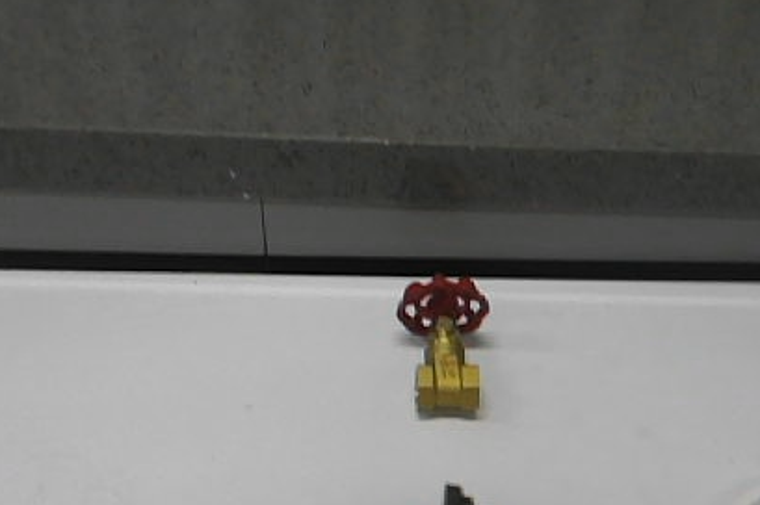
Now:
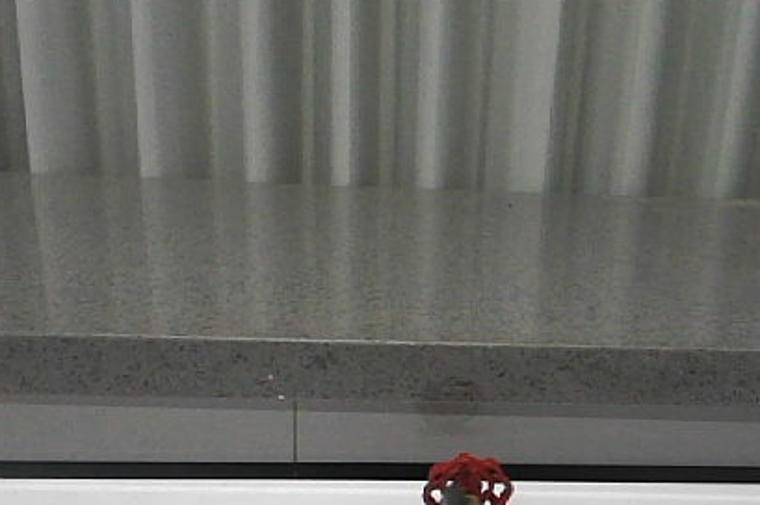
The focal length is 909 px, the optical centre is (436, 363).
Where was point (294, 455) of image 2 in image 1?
[265, 247]
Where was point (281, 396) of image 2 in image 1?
[246, 194]
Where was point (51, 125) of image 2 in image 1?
out of view
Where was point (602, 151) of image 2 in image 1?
out of view
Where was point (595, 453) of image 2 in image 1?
[578, 250]
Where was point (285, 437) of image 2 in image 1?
[253, 229]
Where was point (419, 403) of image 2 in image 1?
[394, 202]
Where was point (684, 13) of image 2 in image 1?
out of view
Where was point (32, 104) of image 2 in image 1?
out of view
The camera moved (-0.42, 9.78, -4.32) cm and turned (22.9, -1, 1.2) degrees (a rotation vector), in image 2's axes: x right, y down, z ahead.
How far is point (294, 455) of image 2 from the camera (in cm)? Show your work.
Same point in image 1: (265, 247)
Lens distortion: small
With the camera's turn undone = (265, 247) rotated by (-22.9, 1, -1.2) degrees = (278, 621)
Shift in y = 621 - 455 = 166 px
Pixels from centre = 621 - 363 = 258 px
Depth = (focal length × move down - pixels from centre × move ahead) / shift = (909 × 9.78 - 258 × (-4.32)) / 166 = (8890.02 - (-1114.56)) / 166 = 10004.58 / 166 = 60.3 cm
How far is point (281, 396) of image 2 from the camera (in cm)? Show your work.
Same point in image 1: (246, 194)
Lens distortion: small
With the camera's turn undone = (246, 194) rotated by (-22.9, 1, -1.2) degrees = (262, 566)
Shift in y = 566 - 396 = 170 px
Pixels from centre = 566 - 363 = 203 px
Depth = (focal length × move down - pixels from centre × move ahead) / shift = (909 × 9.78 - 203 × (-4.32)) / 170 = (8890.02 - (-876.96)) / 170 = 9766.98 / 170 = 57.5 cm
